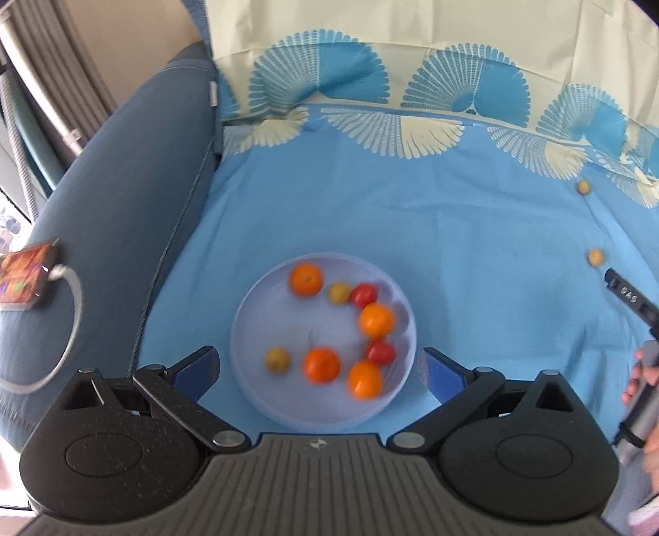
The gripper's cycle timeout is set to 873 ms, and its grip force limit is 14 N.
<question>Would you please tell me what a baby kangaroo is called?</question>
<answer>A joey</answer>
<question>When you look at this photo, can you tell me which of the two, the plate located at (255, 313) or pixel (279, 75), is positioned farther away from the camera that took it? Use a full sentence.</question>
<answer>When the plate located at (255, 313) and pixel (279, 75) are compared by camera distance, the farther is pixel (279, 75).</answer>
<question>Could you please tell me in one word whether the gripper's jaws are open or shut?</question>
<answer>Open</answer>
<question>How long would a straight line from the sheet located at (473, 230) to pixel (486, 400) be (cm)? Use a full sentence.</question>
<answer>distance from the sheet located at (473, 230) to pixel (486, 400) is roughly 35.7 cm</answer>
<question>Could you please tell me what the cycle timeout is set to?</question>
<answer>The cycle timeout is set to 873 ms.</answer>
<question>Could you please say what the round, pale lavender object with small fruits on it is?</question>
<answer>It is a plate.</answer>
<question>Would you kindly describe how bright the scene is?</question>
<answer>Well lit and fairly bright</answer>
